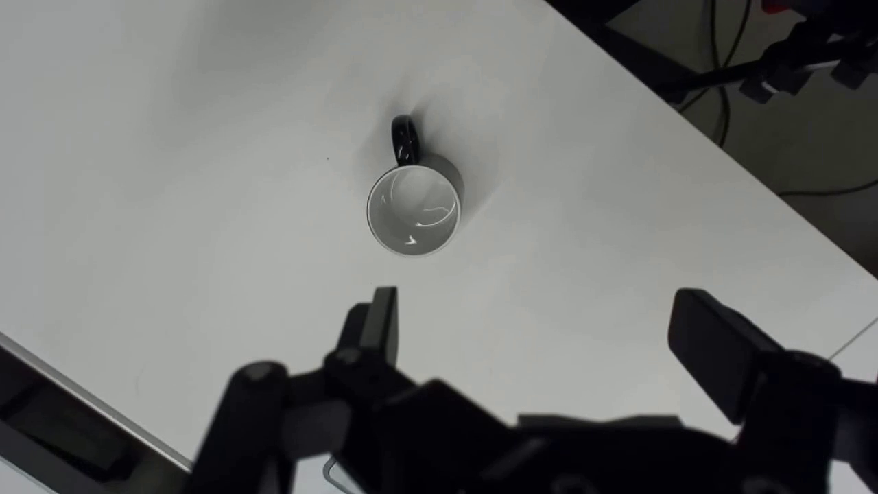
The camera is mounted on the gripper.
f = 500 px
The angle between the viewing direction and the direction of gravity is 17°.
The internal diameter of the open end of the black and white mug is 0.073 meters.
